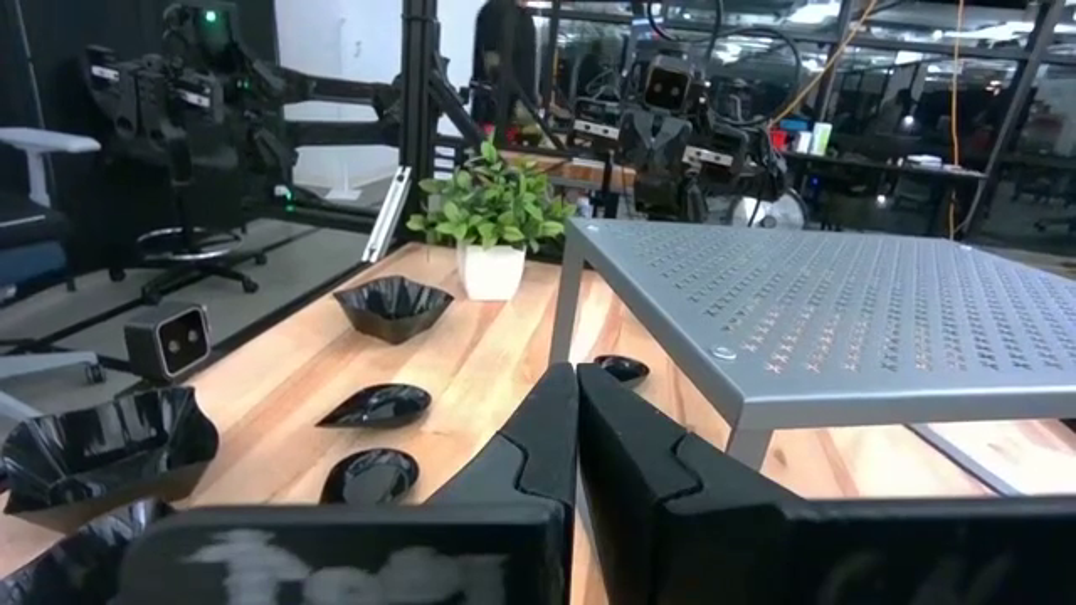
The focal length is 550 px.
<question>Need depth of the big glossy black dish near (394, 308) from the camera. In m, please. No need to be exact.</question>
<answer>about 0.53 m</answer>
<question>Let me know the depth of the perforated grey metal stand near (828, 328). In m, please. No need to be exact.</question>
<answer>about 0.23 m</answer>
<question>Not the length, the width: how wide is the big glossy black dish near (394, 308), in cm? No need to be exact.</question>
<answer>about 9 cm</answer>
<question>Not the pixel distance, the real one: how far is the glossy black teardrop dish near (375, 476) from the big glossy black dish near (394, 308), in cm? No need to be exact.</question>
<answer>about 24 cm</answer>
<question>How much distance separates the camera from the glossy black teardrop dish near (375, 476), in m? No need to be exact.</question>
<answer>about 0.32 m</answer>
